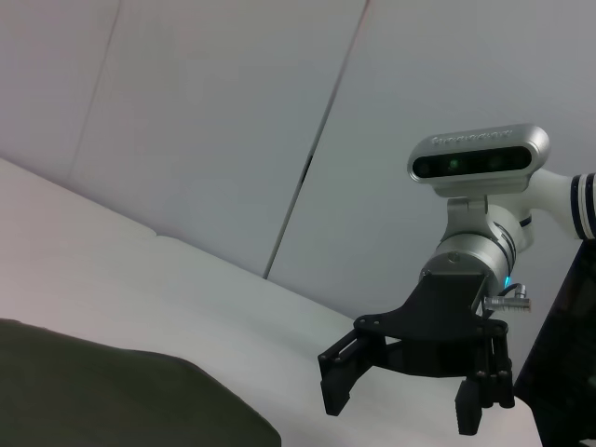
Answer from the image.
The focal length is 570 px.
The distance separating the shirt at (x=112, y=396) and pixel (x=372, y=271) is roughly 51.9cm.
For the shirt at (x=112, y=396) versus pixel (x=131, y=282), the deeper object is pixel (x=131, y=282).
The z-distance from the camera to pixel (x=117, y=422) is 38.5cm.
